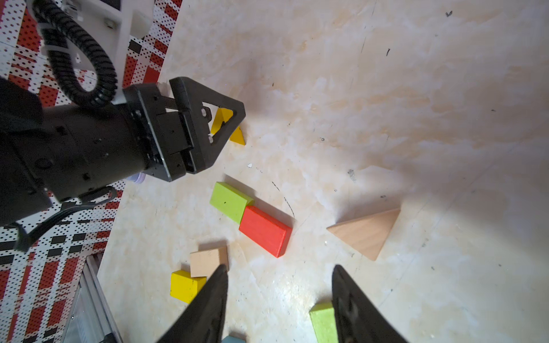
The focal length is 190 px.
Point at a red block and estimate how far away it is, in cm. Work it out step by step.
Pixel: (262, 227)
Opposite edges: (242, 218), (287, 244)
Size in pixels = √((287 − 242)² + (244 − 218)²) = 52 px
Physical size ≈ 6.0 cm
Depth = focal length × physical size ÷ size in pixels = 190 × 6.0 ÷ 52 = 21.9 cm
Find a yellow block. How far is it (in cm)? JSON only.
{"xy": [186, 287], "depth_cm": 26.5}
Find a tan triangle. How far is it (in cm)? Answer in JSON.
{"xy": [364, 232], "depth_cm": 14.6}
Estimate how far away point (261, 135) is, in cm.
24.8
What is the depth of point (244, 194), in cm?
25.1
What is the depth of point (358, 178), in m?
0.182
